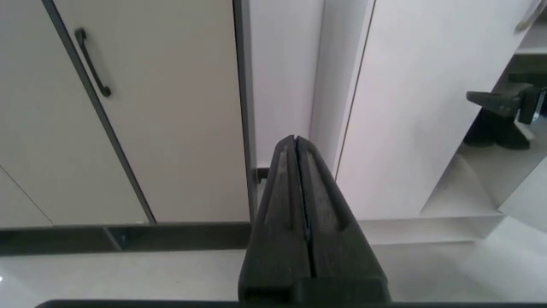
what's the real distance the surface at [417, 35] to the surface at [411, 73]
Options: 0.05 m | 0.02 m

0.05 m

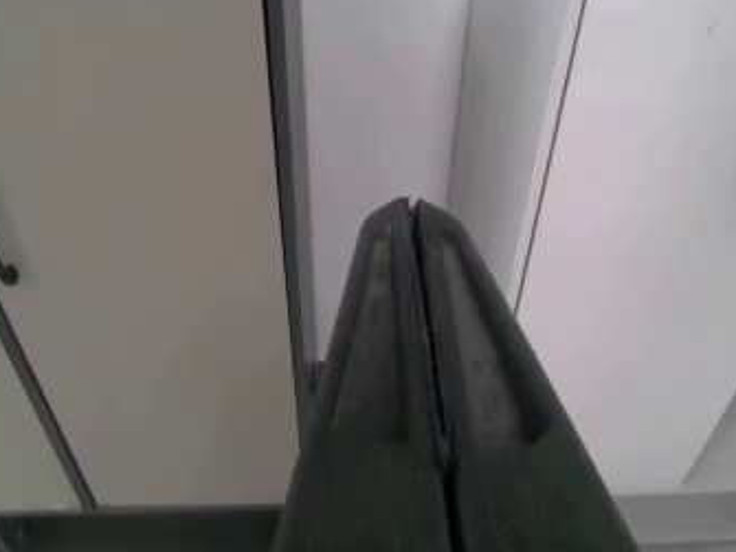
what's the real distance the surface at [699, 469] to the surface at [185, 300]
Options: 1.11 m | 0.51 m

0.51 m

